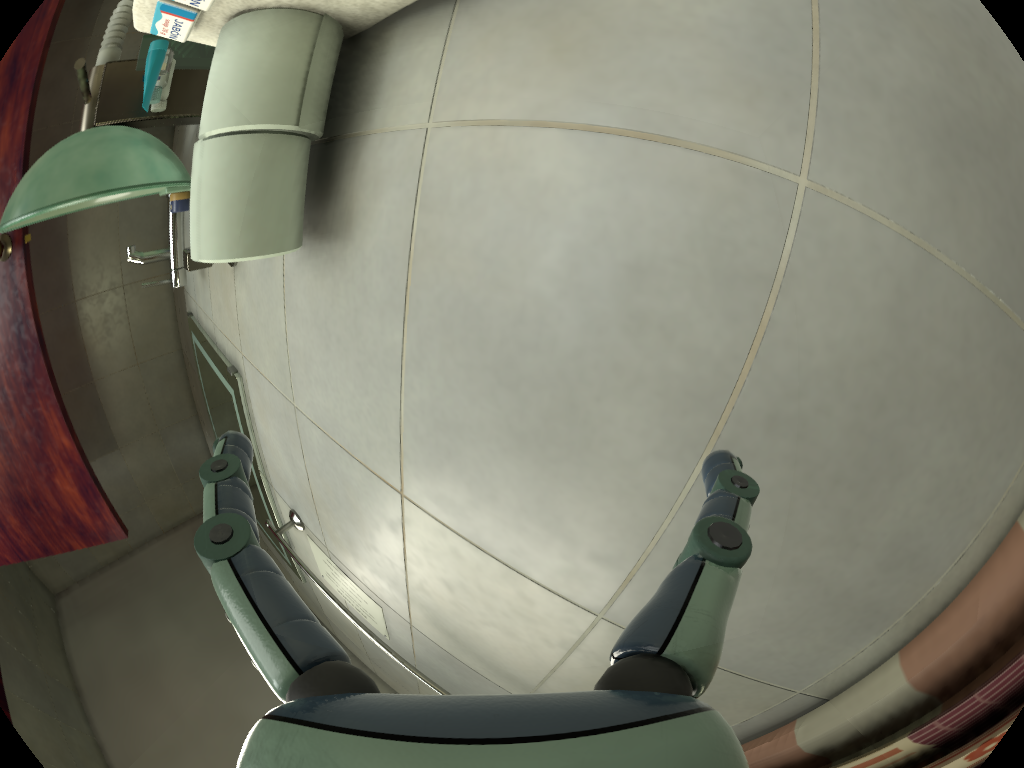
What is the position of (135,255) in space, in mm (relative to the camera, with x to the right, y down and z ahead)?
(-776, -265, 427)

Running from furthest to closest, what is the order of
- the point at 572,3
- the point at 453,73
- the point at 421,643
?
the point at 421,643 → the point at 453,73 → the point at 572,3

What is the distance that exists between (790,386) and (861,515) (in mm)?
98

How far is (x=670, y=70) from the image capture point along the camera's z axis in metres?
0.12

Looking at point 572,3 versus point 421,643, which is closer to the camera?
point 572,3

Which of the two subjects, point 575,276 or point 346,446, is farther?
point 346,446

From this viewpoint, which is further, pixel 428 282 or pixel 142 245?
pixel 142 245

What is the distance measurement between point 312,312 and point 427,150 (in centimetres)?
22.0

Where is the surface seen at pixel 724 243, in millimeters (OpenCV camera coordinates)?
(99, -65, 141)

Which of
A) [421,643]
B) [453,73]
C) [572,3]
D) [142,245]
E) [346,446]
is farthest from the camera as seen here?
[142,245]

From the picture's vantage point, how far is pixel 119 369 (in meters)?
0.84

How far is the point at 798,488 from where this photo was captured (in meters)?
0.15

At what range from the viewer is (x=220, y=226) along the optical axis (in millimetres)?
193

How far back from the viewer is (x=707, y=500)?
71 millimetres

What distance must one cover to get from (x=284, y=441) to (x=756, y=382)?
24.54 inches

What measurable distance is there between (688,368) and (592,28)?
0.20m

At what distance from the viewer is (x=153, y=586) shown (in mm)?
892

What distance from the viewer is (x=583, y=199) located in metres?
0.17

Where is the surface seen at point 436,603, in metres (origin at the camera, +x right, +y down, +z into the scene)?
(-0.098, 0.286, 0.409)

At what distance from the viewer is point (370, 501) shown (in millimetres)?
399

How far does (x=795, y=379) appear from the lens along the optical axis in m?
0.14

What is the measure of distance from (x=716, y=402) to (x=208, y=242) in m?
0.36

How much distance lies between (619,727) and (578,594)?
285 millimetres
